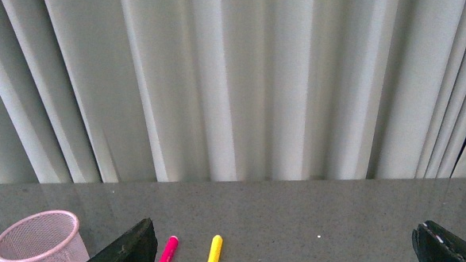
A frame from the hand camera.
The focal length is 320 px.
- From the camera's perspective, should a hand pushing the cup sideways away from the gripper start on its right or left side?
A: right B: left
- A: right
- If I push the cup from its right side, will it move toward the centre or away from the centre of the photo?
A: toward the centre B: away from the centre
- B: away from the centre
